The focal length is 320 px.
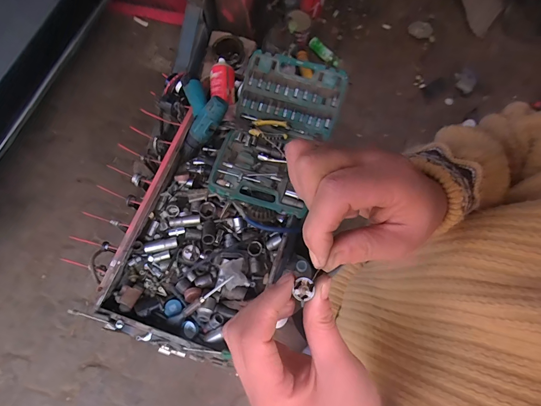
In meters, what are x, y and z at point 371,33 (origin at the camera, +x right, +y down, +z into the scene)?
(0.567, -0.953, 1.788)

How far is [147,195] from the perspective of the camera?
739 millimetres

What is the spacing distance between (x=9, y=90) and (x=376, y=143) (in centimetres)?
164.9

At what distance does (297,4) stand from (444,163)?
160.9 centimetres

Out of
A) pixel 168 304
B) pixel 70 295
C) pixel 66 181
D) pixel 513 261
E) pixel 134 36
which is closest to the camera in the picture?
pixel 513 261

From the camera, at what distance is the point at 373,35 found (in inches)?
70.41

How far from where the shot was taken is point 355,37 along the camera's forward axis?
69.61 inches

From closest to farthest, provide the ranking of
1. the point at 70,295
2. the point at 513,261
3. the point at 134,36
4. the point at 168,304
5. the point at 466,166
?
the point at 513,261 < the point at 466,166 < the point at 168,304 < the point at 70,295 < the point at 134,36

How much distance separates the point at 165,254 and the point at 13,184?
112.5 centimetres

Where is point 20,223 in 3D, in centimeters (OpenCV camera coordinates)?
(-109.9, 8.8, 139.2)

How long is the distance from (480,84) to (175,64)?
1.702m

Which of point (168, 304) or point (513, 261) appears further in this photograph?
point (168, 304)

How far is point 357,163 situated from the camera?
0.177 meters

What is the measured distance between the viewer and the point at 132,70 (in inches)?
60.11

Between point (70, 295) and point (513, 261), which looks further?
point (70, 295)

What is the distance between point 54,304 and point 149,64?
1.171 meters

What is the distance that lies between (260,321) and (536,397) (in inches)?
6.26

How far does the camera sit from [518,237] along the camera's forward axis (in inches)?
8.76

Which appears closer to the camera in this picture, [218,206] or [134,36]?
[218,206]

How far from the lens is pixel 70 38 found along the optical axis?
1338 millimetres

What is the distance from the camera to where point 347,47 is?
176.2 cm

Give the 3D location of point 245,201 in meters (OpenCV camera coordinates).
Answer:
(-0.058, -0.003, 0.741)

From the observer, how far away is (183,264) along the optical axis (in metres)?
0.744
